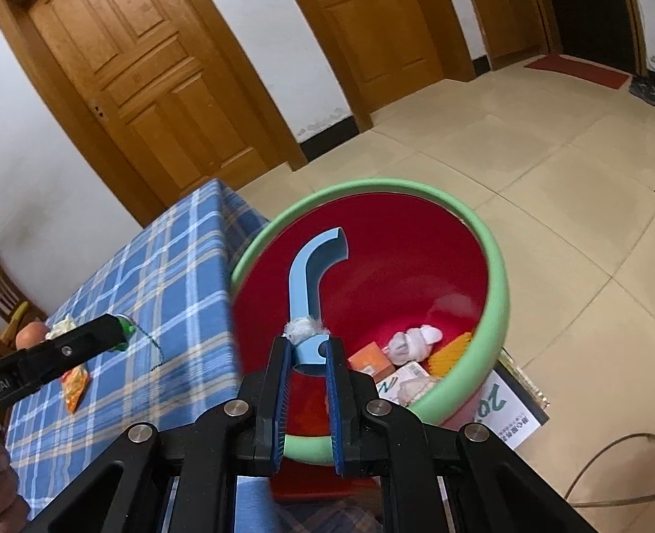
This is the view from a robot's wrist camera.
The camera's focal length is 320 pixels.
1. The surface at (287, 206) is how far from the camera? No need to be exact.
The surface at (287, 206) sits about 1.47 metres away.
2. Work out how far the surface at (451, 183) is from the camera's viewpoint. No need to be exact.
1.10 metres or so.
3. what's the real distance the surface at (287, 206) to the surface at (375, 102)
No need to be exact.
Somewhere around 0.97 metres.
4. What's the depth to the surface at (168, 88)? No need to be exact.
It's roughly 1.36 metres from the lens.
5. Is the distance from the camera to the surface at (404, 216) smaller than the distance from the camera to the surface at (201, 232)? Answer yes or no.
yes
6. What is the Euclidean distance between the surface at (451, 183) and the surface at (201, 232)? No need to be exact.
About 1.01 metres apart.
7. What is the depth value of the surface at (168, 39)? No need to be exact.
It's roughly 1.19 metres from the lens.
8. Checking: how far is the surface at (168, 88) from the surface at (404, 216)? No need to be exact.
Somewhere around 1.69 metres.
